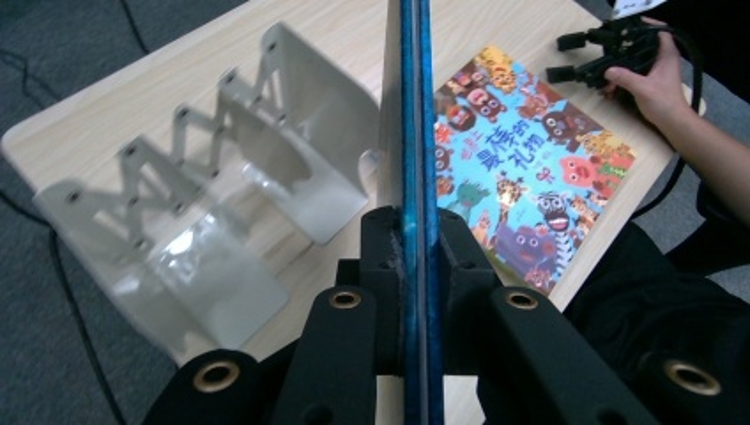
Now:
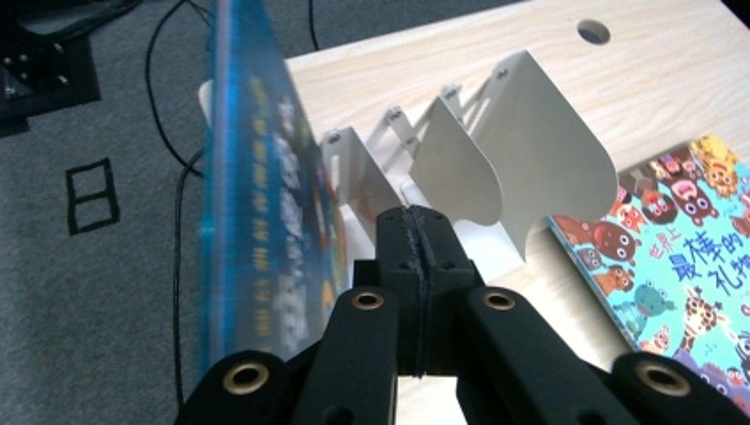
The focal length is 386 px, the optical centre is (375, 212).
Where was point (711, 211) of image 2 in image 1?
[501, 107]
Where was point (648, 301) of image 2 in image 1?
[468, 195]
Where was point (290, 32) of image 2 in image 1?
[117, 52]
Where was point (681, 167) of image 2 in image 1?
[471, 79]
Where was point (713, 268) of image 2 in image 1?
[511, 152]
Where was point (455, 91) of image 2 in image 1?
[232, 75]
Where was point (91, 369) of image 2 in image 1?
out of view
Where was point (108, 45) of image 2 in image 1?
out of view
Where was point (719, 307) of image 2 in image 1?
[520, 181]
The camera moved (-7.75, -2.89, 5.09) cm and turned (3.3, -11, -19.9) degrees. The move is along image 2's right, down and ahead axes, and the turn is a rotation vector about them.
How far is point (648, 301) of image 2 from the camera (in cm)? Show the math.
Match in image 1: (468, 195)
Lens distortion: small
Corrected for the turn = (468, 195) rotated by (-3.3, 11, 19.9) degrees = (546, 265)
Parallax in x = 546 - 648 = -102 px
Pixels from centre = 546 - 375 = 171 px
Depth = (focal length × move right - pixels from centre × move ahead) / parallax = (386 × (-7.75) - 171 × 5.09) / (-102) = (-2991.5 - 870.39) / (-102) = -3861.89 / (-102) = 37.9 cm
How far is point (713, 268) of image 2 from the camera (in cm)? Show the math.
Match in image 1: (511, 152)
Lens distortion: small
Corrected for the turn = (511, 152) rotated by (-3.3, 11, 19.9) degrees = (609, 237)
Parallax in x = 609 - 713 = -104 px
Pixels from centre = 609 - 375 = 234 px
Depth = (focal length × move right - pixels from centre × move ahead) / parallax = (386 × (-7.75) - 234 × 5.09) / (-104) = (-2991.5 - 1191.06) / (-104) = -4182.56 / (-104) = 40.2 cm
